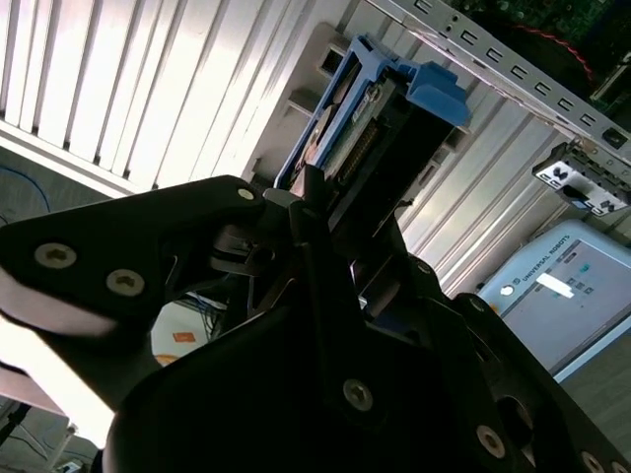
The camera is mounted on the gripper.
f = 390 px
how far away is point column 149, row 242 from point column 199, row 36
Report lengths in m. About 0.416 meters.
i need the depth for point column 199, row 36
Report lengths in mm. About 422 millimeters.
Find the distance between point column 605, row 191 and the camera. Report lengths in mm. About 350 millimeters.
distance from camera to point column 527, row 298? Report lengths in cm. About 54.0 centimeters.
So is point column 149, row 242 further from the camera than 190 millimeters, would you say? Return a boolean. False
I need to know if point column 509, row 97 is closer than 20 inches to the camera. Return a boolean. True
